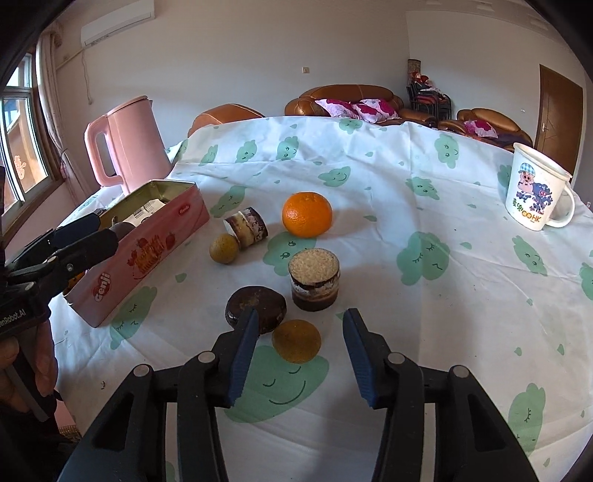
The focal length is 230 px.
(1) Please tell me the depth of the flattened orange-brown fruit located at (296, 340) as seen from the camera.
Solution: 117 mm
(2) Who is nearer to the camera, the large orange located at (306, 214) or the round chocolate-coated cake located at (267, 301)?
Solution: the round chocolate-coated cake
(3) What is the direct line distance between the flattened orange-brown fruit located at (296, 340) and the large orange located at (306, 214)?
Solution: 114 mm
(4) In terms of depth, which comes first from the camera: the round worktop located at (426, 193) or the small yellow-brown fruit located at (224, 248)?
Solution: the small yellow-brown fruit
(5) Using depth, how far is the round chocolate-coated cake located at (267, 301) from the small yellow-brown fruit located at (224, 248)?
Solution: 75 mm
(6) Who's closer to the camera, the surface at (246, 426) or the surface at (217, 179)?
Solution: the surface at (246, 426)
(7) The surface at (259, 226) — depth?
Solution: 200 mm
